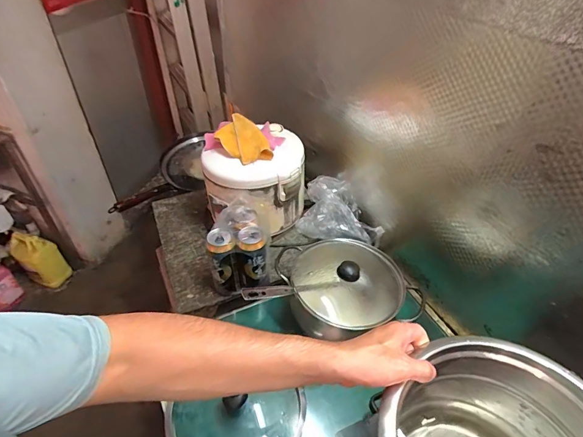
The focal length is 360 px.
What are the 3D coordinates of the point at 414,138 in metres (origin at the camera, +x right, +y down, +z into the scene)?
(0.251, -0.164, 0.744)

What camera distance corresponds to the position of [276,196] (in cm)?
90.8

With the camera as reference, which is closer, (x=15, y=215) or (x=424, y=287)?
(x=424, y=287)

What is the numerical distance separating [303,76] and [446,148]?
118.0 cm

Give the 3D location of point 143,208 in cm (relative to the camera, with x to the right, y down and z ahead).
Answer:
(-90.9, -6.2, 223.9)

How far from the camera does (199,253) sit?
0.977 meters

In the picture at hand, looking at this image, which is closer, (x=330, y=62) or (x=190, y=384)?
(x=190, y=384)

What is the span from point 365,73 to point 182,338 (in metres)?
1.588

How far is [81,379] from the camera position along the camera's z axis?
304mm

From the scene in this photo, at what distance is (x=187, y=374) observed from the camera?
0.360 m

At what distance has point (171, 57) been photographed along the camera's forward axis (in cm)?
203.4

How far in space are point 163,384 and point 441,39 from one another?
647 millimetres

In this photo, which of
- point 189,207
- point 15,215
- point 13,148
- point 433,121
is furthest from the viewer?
point 15,215

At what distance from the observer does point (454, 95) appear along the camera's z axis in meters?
0.628

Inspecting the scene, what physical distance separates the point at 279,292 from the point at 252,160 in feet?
1.095

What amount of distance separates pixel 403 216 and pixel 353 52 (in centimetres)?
99.4

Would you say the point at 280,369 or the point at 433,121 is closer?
the point at 280,369

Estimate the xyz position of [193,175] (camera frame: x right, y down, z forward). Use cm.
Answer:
(-36.2, -15.7, 134.0)

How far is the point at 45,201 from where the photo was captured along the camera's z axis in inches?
69.51

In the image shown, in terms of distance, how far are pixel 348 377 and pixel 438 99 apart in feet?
1.663

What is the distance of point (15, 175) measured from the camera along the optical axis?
5.705 ft

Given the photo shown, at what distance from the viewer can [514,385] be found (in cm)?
46.7

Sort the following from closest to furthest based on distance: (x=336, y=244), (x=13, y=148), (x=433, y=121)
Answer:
1. (x=433, y=121)
2. (x=336, y=244)
3. (x=13, y=148)
